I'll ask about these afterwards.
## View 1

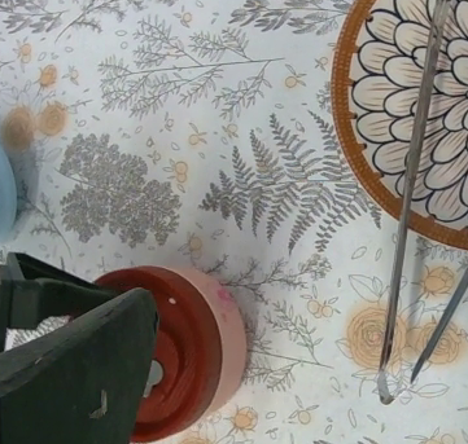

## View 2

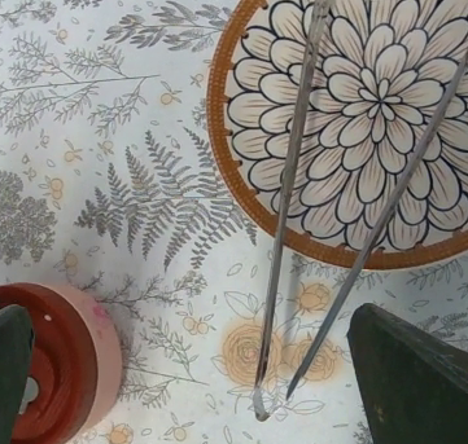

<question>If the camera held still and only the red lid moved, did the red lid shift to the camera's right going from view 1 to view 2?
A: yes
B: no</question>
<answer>B: no</answer>
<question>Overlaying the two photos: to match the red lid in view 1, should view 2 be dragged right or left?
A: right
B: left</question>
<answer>A: right</answer>
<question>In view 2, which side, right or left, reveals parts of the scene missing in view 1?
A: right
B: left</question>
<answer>A: right</answer>
